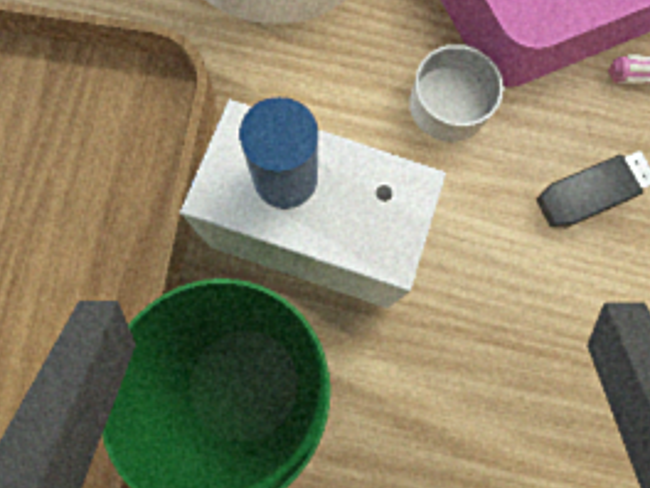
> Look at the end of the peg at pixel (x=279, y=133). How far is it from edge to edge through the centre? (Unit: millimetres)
20
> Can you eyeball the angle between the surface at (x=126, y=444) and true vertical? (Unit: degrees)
4
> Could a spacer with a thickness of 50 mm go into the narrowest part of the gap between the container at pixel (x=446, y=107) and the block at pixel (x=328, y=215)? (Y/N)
N
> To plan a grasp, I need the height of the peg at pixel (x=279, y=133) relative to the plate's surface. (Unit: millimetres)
35
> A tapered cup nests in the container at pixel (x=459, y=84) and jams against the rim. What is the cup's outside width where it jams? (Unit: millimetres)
33
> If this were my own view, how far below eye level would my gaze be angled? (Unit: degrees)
78
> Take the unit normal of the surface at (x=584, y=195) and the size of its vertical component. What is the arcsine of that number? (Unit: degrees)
90
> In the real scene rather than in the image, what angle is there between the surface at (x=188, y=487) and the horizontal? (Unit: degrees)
84
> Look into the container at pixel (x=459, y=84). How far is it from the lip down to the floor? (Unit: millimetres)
15
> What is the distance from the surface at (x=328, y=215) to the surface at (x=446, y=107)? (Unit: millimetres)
92
